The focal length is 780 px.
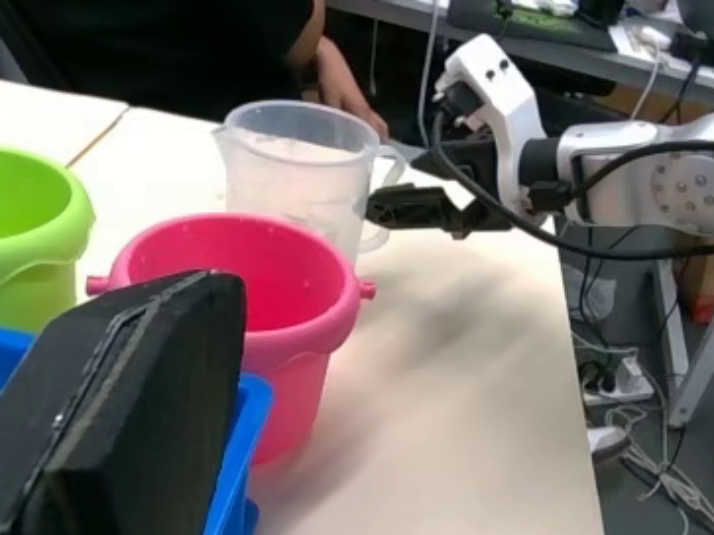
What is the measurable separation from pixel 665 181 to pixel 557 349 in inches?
4.82

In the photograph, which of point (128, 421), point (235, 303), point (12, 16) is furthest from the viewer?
point (12, 16)

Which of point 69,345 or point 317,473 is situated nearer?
point 69,345

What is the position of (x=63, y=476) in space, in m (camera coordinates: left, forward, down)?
(0.021, 0.059, 0.016)

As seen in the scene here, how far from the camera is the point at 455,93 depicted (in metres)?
0.468

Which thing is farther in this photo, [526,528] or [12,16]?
[12,16]

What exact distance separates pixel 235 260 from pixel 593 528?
0.731 ft

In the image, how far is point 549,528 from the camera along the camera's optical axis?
14.06 inches

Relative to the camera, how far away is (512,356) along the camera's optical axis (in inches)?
18.13

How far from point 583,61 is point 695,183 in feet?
2.175

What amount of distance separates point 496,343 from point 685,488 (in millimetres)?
946

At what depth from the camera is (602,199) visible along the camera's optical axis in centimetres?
43.2

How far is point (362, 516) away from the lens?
0.351 meters

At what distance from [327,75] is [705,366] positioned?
31.79 inches

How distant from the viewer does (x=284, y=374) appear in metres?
0.339

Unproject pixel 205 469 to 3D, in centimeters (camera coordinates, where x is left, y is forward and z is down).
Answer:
(1.6, 8.4, 2.2)

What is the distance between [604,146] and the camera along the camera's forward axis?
0.420 meters

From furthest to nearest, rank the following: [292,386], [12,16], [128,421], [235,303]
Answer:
[12,16] → [292,386] → [235,303] → [128,421]

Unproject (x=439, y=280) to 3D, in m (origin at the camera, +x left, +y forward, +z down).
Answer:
(-0.057, 0.528, 0.010)

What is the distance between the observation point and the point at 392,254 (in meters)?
0.558

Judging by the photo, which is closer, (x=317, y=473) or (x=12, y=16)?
(x=317, y=473)

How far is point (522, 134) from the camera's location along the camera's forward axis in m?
0.449

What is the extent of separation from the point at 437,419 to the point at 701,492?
102.2 cm
